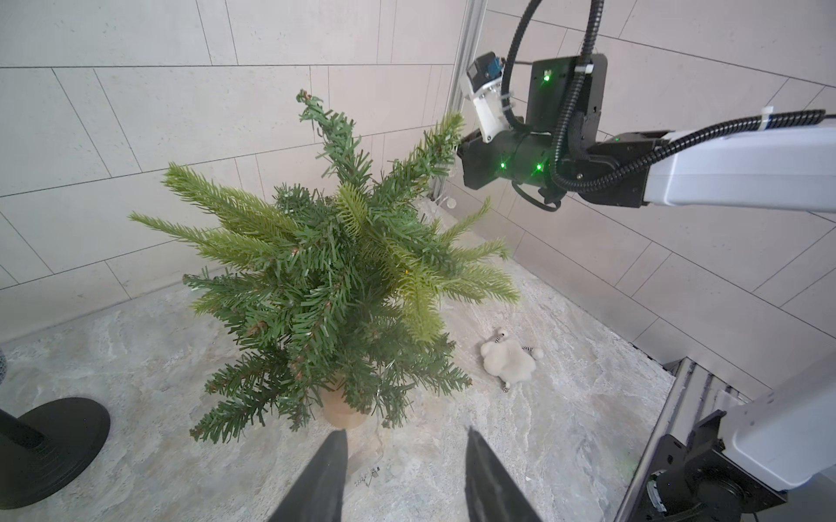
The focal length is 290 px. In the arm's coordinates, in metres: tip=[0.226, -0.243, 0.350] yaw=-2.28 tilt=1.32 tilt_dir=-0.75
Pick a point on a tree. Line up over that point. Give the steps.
Tree: at (332, 285)
Spot straight below the gripper: below the picture
Offset right in the picture: about -0.049 m
Offset up in the picture: about 0.123 m
Picture right, in the arm's axes = (cos(yaw), sin(yaw)) = (cos(-2.28), sin(-2.28)) = (-0.651, -0.759)
Picture up, in the arm's axes = (-sin(yaw), cos(yaw)) = (0.759, -0.651)
Move = offset right * picture right + offset up * picture up = -0.049 * (-0.651, -0.759) + 0.123 * (0.759, -0.651) = (0.125, -0.043) m
New position = tip + move = (0.226, -0.243) + (0.125, -0.043) = (0.351, -0.286) m
Length of the move = sqrt(0.125^2 + (-0.043)^2) = 0.132 m
Lined up before the move (within 0.02 m)? 0.132 >= 0.02, so no
